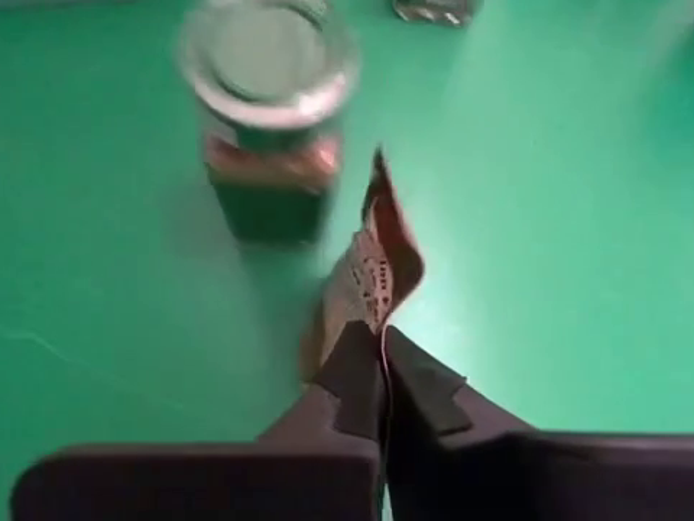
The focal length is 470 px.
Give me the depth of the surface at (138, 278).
20.6 cm

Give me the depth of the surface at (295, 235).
20.8 cm

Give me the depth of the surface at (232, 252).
21.2 cm

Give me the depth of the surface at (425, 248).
22.2 cm

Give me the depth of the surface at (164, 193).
21.5 cm

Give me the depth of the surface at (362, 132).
23.3 cm

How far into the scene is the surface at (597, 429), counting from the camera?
21.2 cm

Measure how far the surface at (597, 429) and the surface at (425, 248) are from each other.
11.0 cm

